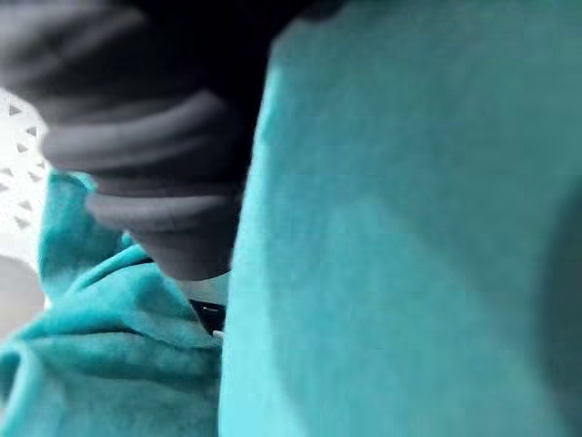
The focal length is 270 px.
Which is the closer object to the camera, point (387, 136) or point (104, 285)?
point (387, 136)

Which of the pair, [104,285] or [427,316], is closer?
[427,316]

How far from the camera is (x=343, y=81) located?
40 millimetres

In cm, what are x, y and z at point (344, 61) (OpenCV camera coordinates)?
(0.9, -2.5, 4.0)

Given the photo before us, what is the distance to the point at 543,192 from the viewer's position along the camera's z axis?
29 millimetres

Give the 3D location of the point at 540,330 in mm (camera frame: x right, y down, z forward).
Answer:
(27, 11, 29)

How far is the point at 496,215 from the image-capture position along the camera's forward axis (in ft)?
0.102

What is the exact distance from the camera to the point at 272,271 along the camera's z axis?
0.143 ft

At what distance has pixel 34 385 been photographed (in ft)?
0.203

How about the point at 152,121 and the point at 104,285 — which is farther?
the point at 104,285

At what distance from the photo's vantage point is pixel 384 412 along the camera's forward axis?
0.034 meters

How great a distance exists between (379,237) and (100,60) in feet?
0.152

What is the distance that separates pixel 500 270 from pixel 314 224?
2.3cm

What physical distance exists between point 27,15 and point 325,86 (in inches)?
1.71

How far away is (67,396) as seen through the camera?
0.214 ft

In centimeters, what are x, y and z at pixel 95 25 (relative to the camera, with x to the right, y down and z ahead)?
(-2.4, -2.6, 3.5)

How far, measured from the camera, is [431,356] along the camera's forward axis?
3.2 centimetres

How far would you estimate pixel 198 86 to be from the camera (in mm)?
43
